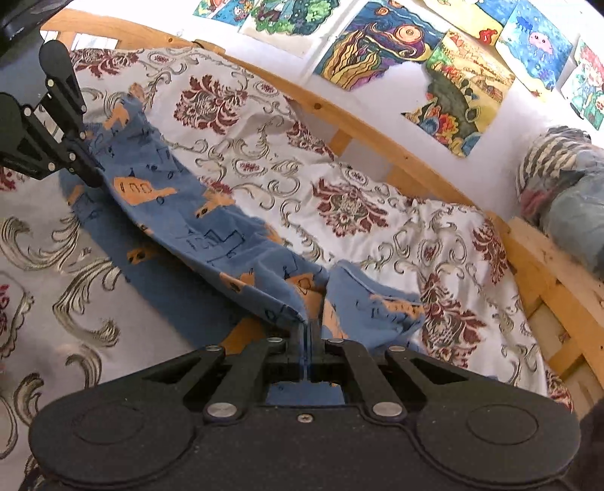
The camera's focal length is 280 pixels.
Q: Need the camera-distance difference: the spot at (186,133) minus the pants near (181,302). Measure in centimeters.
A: 26.0 centimetres
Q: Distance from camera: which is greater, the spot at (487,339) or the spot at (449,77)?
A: the spot at (449,77)
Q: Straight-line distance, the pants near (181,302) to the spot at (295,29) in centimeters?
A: 91.4 centimetres
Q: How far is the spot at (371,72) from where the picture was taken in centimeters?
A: 70.3 centimetres
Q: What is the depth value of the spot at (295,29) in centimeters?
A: 68.4 centimetres
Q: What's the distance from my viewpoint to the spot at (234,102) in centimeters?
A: 55.0 centimetres
